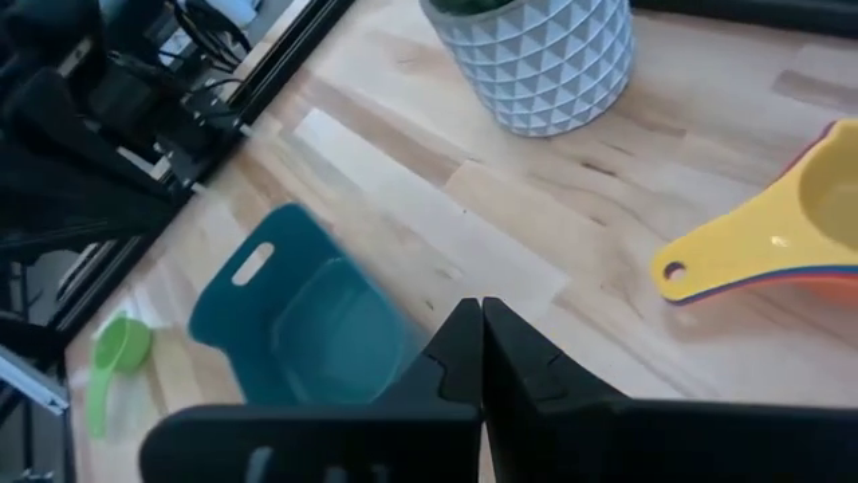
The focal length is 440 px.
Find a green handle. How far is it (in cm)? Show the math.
Position in the image: (99, 380)
Opposite edges: (93, 436), (101, 368)
Apparent size = sqrt((101 - 93)^2 + (436 - 368)^2) = 68 px
Real size ≈ 7.4 cm
Depth = focal length * real size / apparent size = 440 * 7.4 / 68 = 47.9 cm
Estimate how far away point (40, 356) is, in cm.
60.9
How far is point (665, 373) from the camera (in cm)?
25.3
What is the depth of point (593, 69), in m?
0.307
